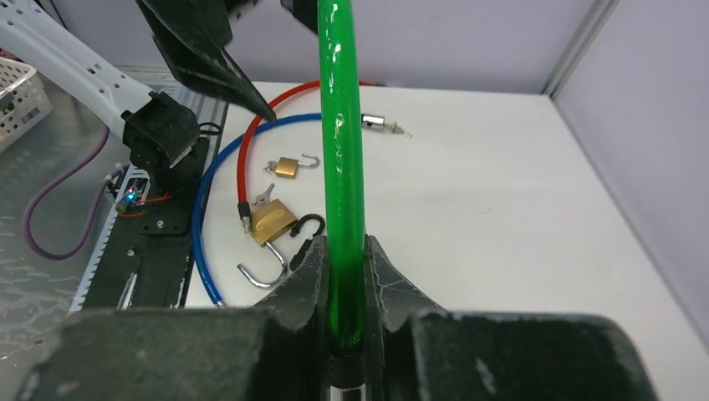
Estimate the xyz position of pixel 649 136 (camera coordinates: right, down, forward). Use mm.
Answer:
(505, -111, 610)

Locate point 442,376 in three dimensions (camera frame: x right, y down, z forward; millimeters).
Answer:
(8, 15, 31)

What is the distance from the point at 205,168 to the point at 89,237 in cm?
18.8

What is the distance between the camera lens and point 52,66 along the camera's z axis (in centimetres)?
42.0

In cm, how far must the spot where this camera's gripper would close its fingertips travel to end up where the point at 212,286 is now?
37.8

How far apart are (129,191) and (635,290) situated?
0.773m

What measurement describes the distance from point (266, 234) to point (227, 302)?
105 millimetres

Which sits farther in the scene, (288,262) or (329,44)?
(288,262)

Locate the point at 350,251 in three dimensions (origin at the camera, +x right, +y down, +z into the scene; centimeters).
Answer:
(-0.1, 1.5, 11.0)

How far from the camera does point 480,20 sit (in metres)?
0.714

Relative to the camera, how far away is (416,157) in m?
0.660

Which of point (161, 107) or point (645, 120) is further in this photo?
point (645, 120)

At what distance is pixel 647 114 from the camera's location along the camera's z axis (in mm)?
612

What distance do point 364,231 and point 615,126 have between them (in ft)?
2.499

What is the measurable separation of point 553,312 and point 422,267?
206 mm

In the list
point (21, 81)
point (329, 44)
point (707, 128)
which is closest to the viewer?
point (329, 44)

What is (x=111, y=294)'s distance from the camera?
45.2cm

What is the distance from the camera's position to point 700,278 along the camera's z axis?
1.740 feet

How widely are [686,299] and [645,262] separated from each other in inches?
2.69

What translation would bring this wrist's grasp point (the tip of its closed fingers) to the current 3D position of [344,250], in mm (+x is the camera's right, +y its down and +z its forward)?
(-1, -2, -40)

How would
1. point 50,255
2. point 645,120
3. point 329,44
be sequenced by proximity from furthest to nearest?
point 645,120, point 50,255, point 329,44

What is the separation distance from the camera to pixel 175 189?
54.0 centimetres

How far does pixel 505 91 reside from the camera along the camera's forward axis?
857 millimetres

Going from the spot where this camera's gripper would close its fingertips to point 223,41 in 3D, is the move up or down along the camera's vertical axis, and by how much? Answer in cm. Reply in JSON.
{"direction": "up", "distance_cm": 14.5}

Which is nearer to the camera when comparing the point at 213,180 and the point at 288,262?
the point at 288,262

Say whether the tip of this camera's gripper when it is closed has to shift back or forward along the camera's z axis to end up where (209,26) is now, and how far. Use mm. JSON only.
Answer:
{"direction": "forward", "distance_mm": 117}

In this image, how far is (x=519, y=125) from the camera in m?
0.746
